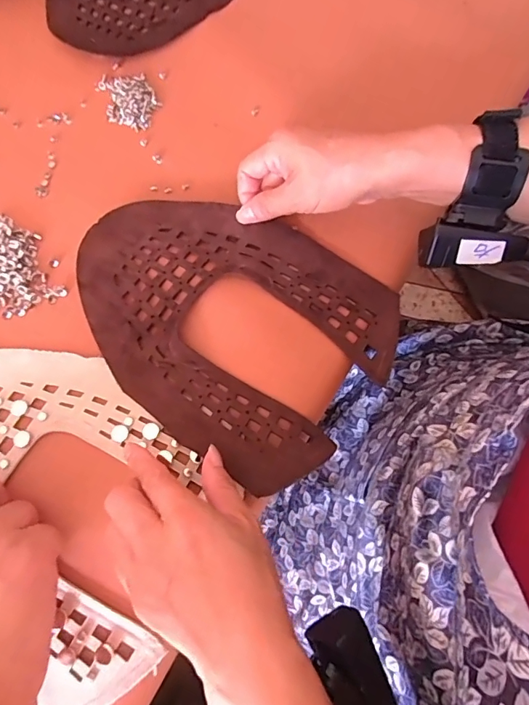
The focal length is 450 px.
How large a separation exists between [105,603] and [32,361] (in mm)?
176

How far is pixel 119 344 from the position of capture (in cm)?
33.0

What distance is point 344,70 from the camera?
0.730 meters

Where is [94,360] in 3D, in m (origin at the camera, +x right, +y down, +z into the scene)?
(-0.126, 0.006, 0.331)

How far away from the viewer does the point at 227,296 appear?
0.350 m

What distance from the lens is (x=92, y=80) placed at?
40.3 centimetres

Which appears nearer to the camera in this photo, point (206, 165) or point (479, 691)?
point (479, 691)

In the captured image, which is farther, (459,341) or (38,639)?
(459,341)

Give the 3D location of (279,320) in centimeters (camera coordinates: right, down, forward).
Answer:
(1.2, -2.5, 35.1)

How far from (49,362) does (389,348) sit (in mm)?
257

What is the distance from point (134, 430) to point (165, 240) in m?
0.152

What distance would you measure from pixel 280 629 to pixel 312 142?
297 millimetres

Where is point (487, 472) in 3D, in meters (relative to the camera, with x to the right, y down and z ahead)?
(0.088, 0.047, 0.175)

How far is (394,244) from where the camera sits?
35.6 cm

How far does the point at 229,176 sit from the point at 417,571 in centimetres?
32.2

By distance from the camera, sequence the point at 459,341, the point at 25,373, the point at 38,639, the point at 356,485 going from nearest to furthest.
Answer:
the point at 38,639 < the point at 25,373 < the point at 356,485 < the point at 459,341

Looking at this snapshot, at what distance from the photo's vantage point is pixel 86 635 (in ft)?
0.918

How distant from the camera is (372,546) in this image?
0.331 metres

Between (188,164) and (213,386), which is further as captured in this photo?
(188,164)

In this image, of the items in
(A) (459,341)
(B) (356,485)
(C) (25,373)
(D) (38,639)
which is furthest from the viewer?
(A) (459,341)

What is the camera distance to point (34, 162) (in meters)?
0.383

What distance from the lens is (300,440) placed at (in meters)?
0.311

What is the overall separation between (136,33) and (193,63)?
60 millimetres
